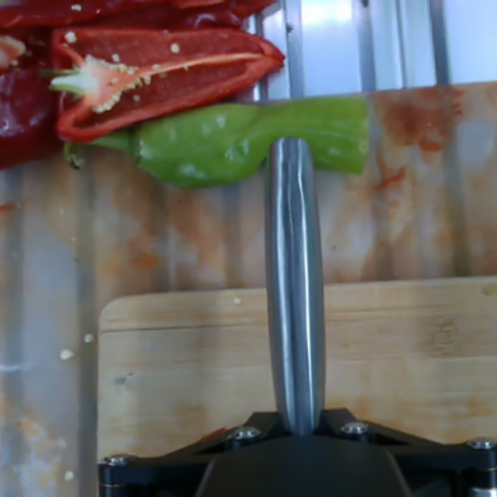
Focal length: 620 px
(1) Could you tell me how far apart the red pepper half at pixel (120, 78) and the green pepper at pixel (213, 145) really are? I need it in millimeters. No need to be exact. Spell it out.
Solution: Fifty-six millimetres.
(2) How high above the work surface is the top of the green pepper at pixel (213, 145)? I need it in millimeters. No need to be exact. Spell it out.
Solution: Thirty millimetres.
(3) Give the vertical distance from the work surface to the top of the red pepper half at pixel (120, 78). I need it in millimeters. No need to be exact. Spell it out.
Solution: Fifty-two millimetres.
